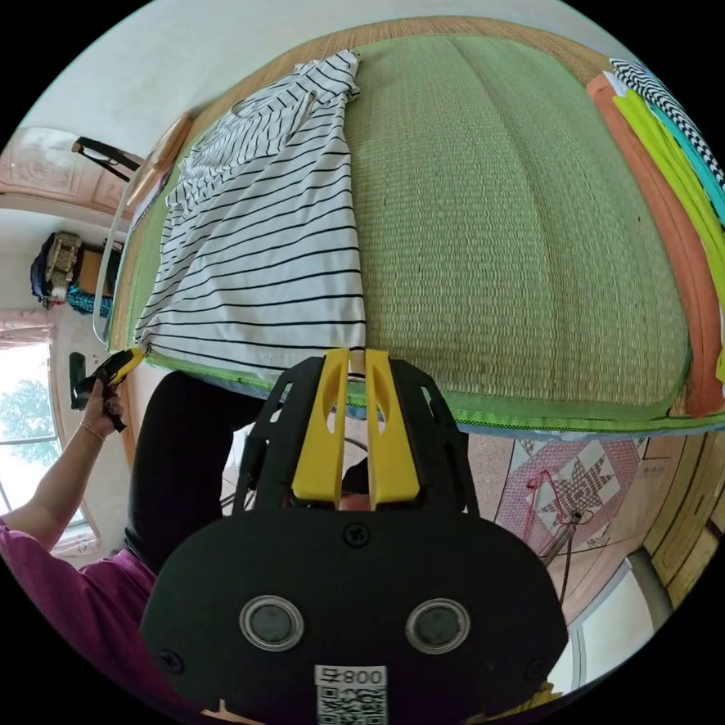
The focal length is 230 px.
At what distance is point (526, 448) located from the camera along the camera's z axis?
583 mm

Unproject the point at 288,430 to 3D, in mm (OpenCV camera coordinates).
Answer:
(-25, 23, 74)

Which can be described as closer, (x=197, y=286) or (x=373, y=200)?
(x=373, y=200)

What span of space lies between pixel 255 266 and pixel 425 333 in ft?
0.660

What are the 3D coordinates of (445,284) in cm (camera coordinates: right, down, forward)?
(6.5, -6.1, 16.7)

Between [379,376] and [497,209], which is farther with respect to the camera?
[497,209]

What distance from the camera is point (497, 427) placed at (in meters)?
0.153

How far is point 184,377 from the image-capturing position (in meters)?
0.309

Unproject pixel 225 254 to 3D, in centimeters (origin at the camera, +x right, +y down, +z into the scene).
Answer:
(-18.3, -14.3, 25.5)

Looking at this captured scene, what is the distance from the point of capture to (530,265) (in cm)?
14.0

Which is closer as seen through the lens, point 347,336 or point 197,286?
point 347,336

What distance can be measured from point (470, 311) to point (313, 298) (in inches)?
5.28

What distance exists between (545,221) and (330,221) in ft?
0.642

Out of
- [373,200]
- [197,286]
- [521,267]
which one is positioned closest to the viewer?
[521,267]

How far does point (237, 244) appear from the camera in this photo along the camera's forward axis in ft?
0.812

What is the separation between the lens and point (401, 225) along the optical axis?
0.180m

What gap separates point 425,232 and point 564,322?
0.134m

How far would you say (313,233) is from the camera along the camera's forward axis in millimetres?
203

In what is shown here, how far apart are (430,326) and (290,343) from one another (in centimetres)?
12.6

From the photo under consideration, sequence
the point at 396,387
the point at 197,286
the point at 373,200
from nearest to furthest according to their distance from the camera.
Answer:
the point at 396,387, the point at 373,200, the point at 197,286

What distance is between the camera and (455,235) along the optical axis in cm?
16.3

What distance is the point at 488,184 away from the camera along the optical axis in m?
0.149

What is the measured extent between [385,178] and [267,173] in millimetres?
173
